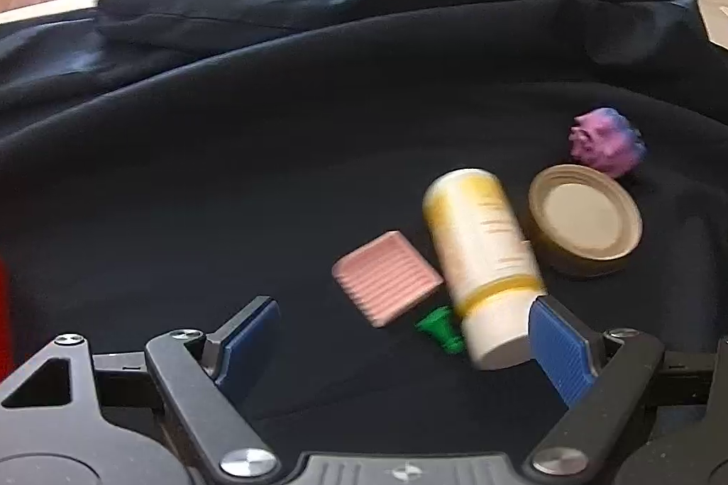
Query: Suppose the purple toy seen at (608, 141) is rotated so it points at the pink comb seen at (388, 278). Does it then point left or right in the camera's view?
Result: left
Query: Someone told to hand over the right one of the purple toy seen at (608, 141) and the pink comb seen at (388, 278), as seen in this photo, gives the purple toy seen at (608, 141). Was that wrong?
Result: no
